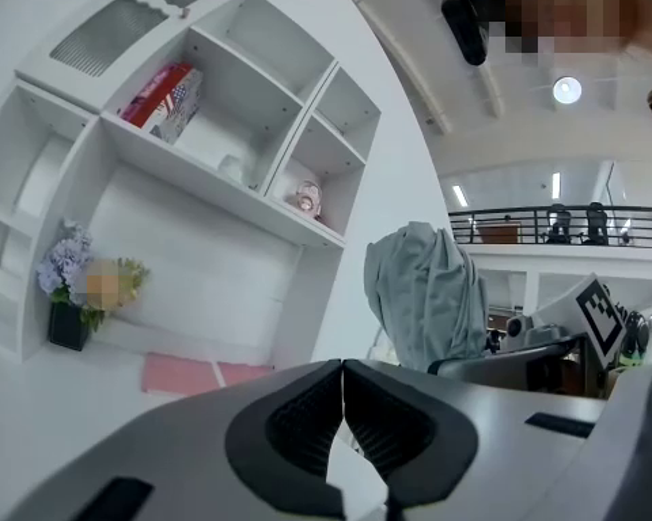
does the umbrella at x=425, y=295 exceed 0.06 meters in distance from the camera
A: No B: Yes
Answer: B
does the point at x=330, y=148 exceed 1.6 meters in distance from the camera
A: No B: Yes
Answer: A
does the point at x=366, y=219 exceed 0.6 meters in distance from the camera
A: No B: Yes
Answer: B
does the point at x=459, y=95 exceed 2 meters in distance from the camera
A: No B: Yes
Answer: B
does the point at x=302, y=398 exceed 0.11 meters in distance from the camera
A: Yes B: No
Answer: B
